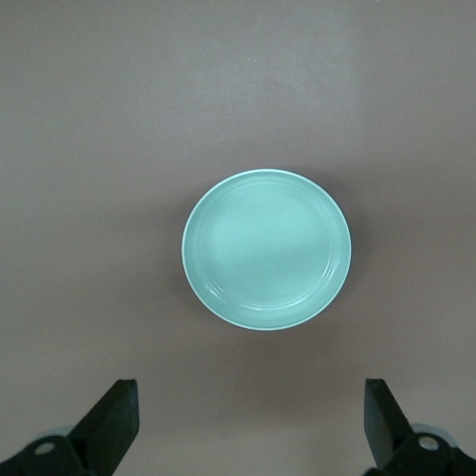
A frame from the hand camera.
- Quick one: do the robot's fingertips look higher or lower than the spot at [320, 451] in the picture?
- Higher.
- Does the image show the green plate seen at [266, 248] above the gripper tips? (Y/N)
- Y.
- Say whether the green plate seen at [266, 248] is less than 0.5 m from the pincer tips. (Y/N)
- Y.
